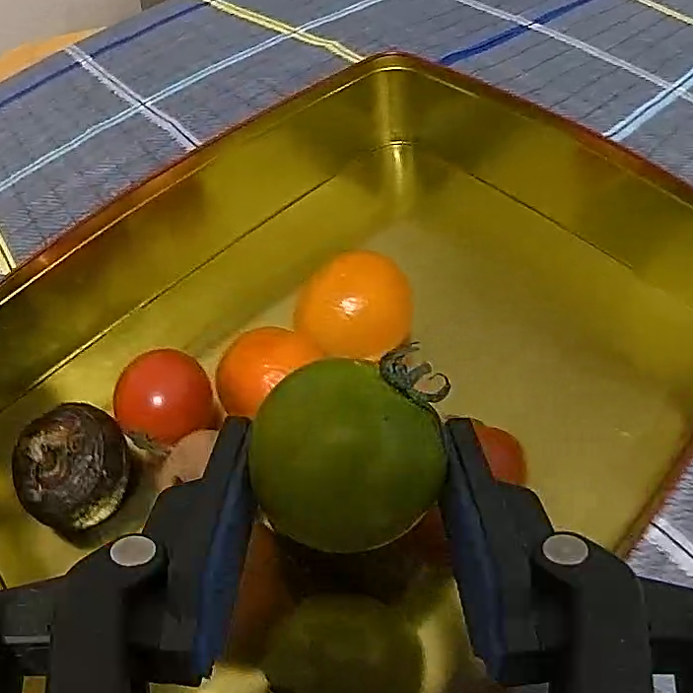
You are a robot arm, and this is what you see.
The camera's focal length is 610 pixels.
[request] the green round fruit @ (346, 452) how wide
[m] A rough figure will do. Answer in a sentence.
[reply] For the green round fruit @ (346, 452), the width is 0.03 metres.
[request] What distance is the dark fruit @ (72, 456) from the camera at in m? A rough figure will do. Answer in a sentence.
[reply] Seen from the camera, the dark fruit @ (72, 456) lies at a depth of 0.16 metres.
[request] Let me check the distance from the dark fruit @ (72, 456) to the green round fruit @ (346, 452). [m] A rough figure will do. Answer in a sentence.
[reply] The real-world distance between the dark fruit @ (72, 456) and the green round fruit @ (346, 452) is approximately 0.10 metres.
[request] Need depth of the gold tray @ (592, 306) from the camera. [m] A rough figure will do. Answer in a sentence.
[reply] The distance between the camera and the gold tray @ (592, 306) comes out to 0.20 metres.
